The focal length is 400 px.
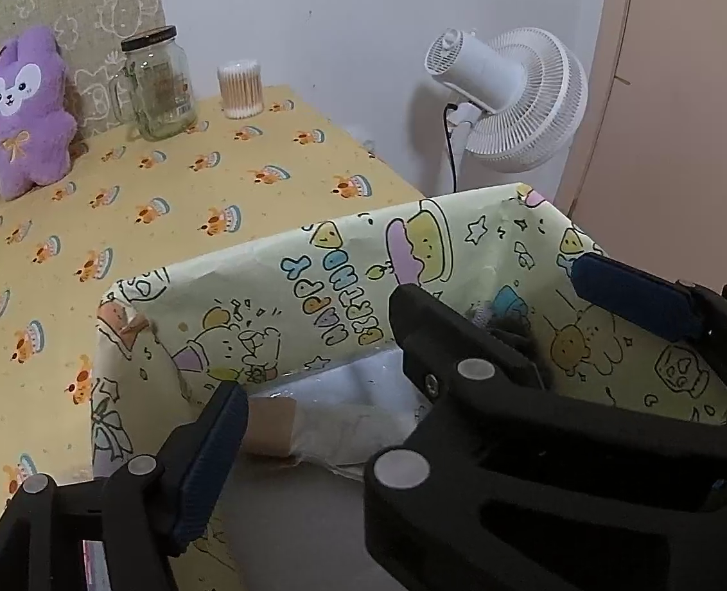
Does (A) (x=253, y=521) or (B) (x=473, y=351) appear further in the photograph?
(A) (x=253, y=521)

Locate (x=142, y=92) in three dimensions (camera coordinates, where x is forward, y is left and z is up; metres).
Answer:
(0.377, 0.265, 0.243)

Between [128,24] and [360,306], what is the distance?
0.54m

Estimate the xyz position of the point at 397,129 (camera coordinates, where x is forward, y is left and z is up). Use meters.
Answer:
(0.755, -0.071, 0.337)

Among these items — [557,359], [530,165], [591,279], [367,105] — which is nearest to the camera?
[591,279]

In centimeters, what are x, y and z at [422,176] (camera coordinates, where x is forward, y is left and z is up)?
(88.7, -13.8, 27.5)

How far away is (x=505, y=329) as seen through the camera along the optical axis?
199mm

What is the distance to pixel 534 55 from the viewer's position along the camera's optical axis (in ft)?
1.77

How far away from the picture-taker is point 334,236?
0.15 meters

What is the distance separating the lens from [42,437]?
17.3 centimetres

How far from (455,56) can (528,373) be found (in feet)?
1.93

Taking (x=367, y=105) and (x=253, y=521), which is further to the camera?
(x=367, y=105)

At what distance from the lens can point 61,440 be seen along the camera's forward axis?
0.571 feet

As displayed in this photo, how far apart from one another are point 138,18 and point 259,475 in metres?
0.58

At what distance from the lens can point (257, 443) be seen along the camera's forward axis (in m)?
0.16

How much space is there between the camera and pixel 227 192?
33.6 centimetres

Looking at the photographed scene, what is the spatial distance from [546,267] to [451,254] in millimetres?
45

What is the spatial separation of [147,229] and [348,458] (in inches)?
10.30

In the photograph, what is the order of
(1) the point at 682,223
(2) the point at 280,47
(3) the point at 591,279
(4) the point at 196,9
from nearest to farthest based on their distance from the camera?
1. (3) the point at 591,279
2. (4) the point at 196,9
3. (2) the point at 280,47
4. (1) the point at 682,223

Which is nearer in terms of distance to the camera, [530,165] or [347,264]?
[347,264]

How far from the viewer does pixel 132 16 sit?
376 mm

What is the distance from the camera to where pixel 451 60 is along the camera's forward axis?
0.52 meters

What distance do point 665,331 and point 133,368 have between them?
0.598 feet
